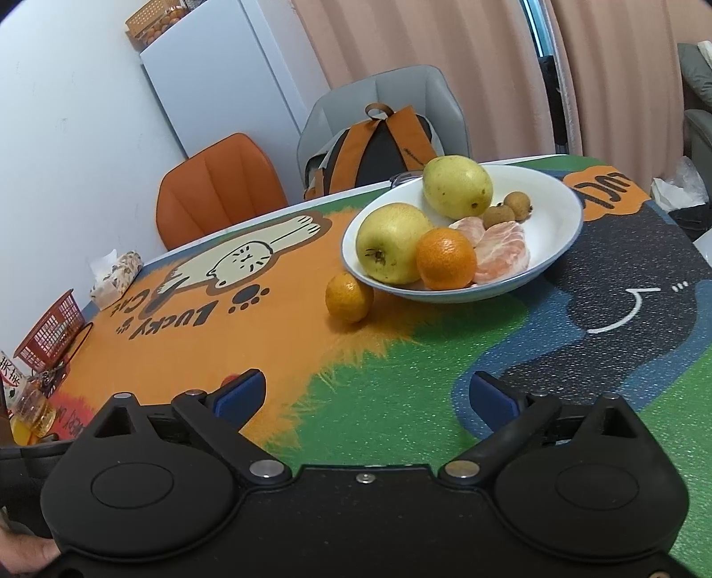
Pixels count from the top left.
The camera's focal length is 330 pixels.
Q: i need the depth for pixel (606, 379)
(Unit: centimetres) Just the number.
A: 14.8
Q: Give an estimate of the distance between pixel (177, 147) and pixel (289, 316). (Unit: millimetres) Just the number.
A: 1214
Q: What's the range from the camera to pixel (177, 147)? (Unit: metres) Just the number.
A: 1.090
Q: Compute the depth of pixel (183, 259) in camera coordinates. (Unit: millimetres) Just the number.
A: 568
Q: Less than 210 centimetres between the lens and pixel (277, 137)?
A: yes
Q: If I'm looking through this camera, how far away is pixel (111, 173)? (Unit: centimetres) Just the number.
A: 81.1
